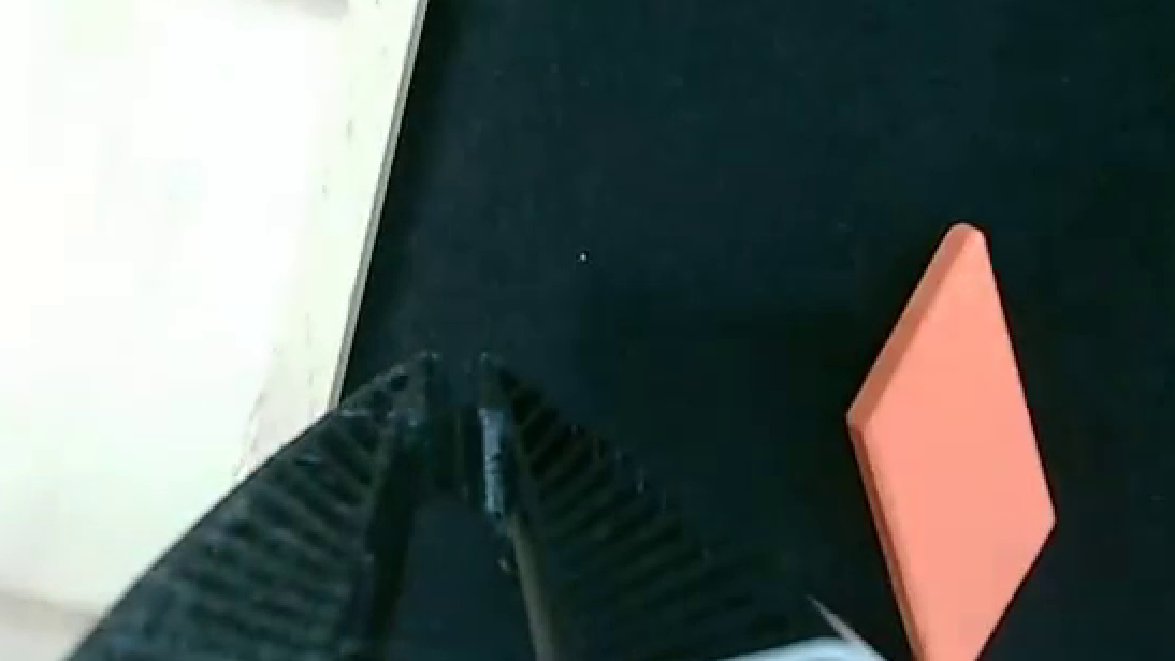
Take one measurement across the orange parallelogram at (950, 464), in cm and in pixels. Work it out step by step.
Actual size ~ 2.6 cm
Edges: (865, 487), (1036, 443)
Apparent size = sqrt((1036 - 865)**2 + (487 - 443)**2) = 177 px
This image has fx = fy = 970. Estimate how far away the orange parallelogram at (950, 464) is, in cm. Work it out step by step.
Depth = focal length * actual size / apparent size = 970 * 2.6 / 177 = 14.2 cm
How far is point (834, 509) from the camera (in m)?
0.154
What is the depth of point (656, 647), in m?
0.083
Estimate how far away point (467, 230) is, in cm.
15.0
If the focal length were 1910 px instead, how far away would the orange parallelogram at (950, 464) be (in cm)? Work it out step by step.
Depth = focal length * actual size / apparent size = 1910 * 2.6 / 177 = 28.1 cm
